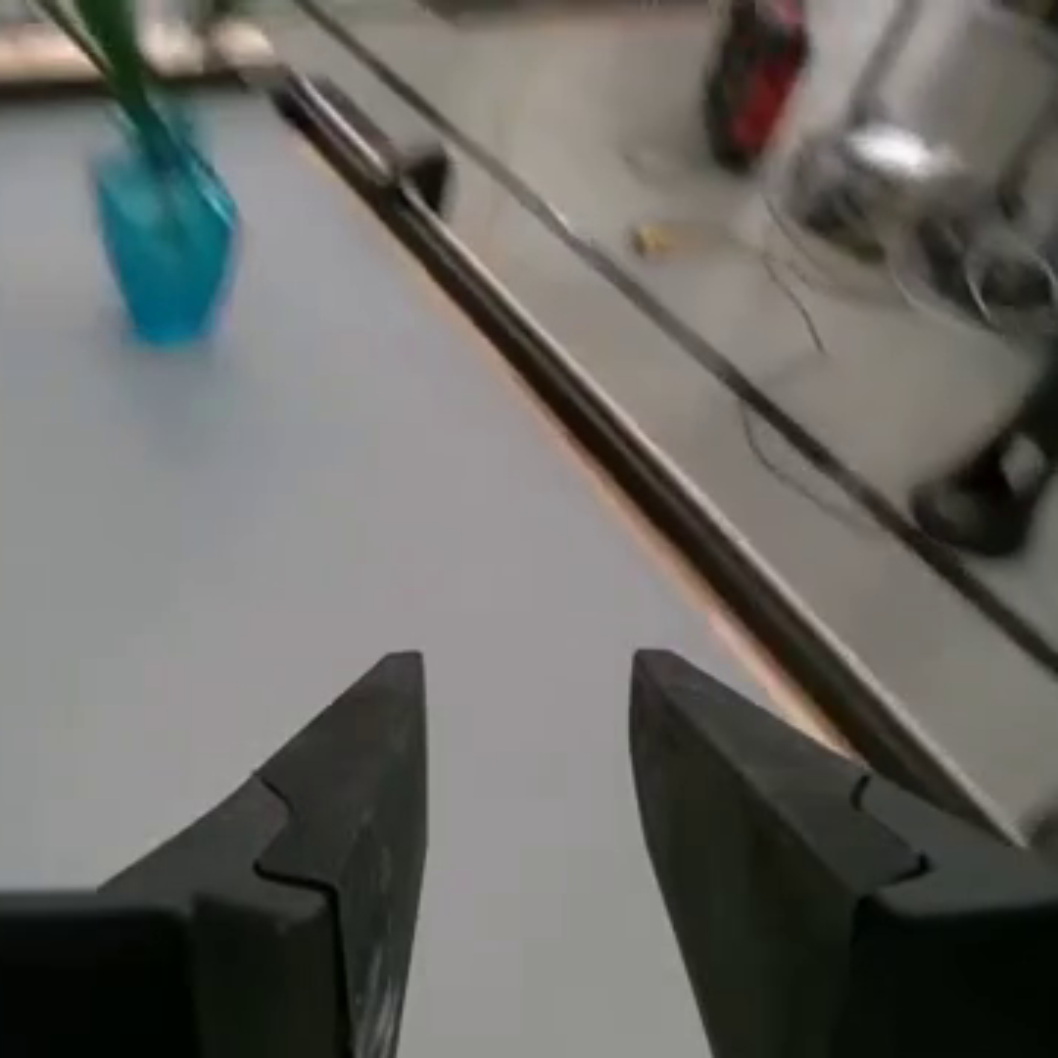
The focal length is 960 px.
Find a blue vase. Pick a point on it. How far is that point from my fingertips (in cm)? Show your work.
Where the fingertips would meet: pixel (532, 697), depth ≈ 10.9 cm
Blue vase: pixel (163, 195), depth ≈ 52.1 cm
Ahead = object depth − fingertip depth = 52.1 − 10.9 = 41.2 cm
Right of the fingertips ≈ -16.3 cm
Down from the fingertips ≈ -20.5 cm
Distance = √(ahead² + right² + down²) = √(41.2² + (-16.3)² + (-20.5)²) = 48.8 cm
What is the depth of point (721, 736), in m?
0.082
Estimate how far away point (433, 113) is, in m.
3.345
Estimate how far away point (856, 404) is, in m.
2.523
